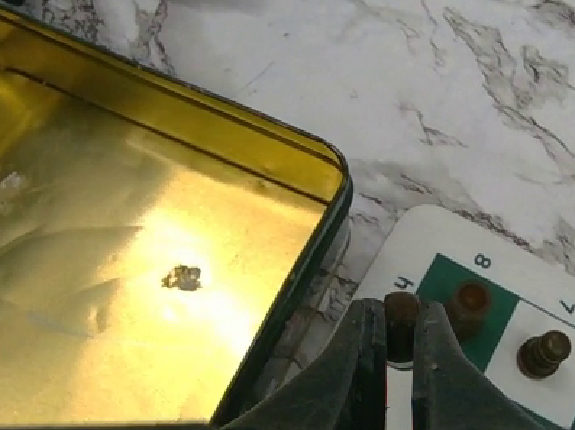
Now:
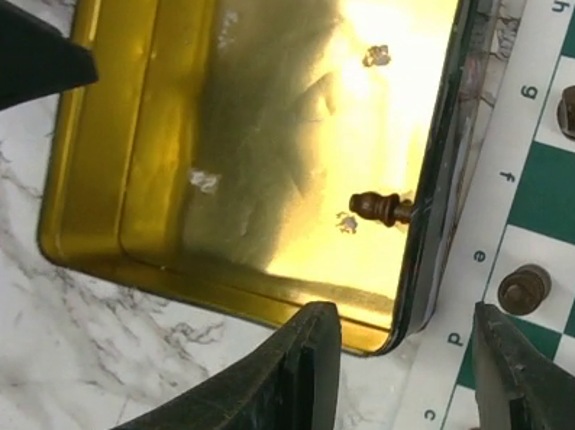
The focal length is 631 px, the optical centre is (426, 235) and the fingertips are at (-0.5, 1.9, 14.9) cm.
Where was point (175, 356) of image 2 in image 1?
out of view
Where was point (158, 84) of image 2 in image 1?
out of view
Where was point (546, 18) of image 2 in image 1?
[386, 290]
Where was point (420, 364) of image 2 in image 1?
out of view
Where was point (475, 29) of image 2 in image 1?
[312, 283]
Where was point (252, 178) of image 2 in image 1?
out of view
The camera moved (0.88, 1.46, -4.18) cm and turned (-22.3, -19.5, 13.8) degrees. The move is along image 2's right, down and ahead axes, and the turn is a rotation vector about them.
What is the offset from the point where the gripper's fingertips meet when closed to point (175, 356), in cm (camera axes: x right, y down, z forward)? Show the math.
Match in image 1: out of view, so can't triangulate
Estimated depth ≈ 31.9 cm
Right of the camera = (x − centre x) × depth / focal length = (175 − 426) × 31.9 / 631 = -12.7 cm
Down from the camera = (y − centre y) × depth / focal length = (356 − 235) × 31.9 / 631 = 6.1 cm
Offset = (right, down, depth) − fingertips = (-12.7, 6.1, 31.9) − (-0.5, 1.9, 14.9) = (-12.2, 4.2, 17.0) cm
Would the fingertips close on that exact spot? no
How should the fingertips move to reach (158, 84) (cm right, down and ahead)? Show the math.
Match in image 1: out of view, so can't triangulate
Estimated depth ≈ 30.9 cm
Right of the camera = (x − centre x) × depth / focal length = (158 − 426) × 30.9 / 631 = -13.1 cm
Down from the camera = (y − centre y) × depth / focal length = (84 − 235) × 30.9 / 631 = -7.4 cm
Offset = (right, down, depth) − fingertips = (-13.1, -7.4, 30.9) − (-0.5, 1.9, 14.9) = (-12.6, -9.3, 16.0) cm
Would the fingertips close on that exact spot? no
